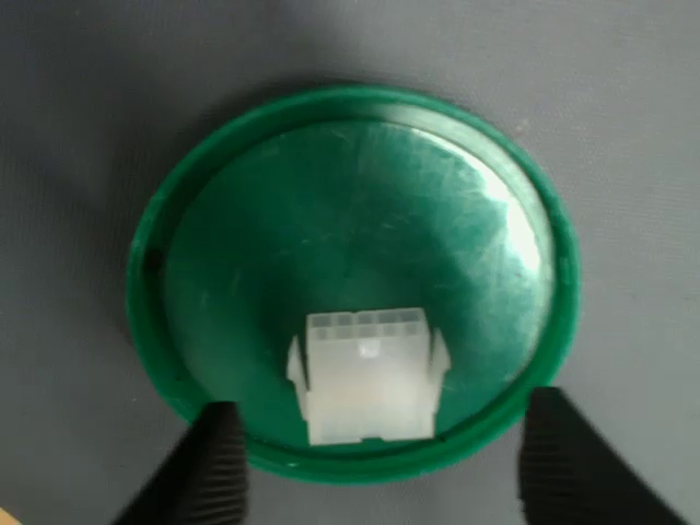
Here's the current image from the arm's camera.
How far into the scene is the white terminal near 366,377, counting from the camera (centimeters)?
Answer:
approx. 12.6 cm
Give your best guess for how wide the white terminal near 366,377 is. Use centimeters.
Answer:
approx. 3.0 cm
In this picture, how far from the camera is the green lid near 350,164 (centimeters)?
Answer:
approx. 12.2 cm
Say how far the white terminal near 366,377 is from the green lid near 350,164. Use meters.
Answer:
approx. 0.040 m
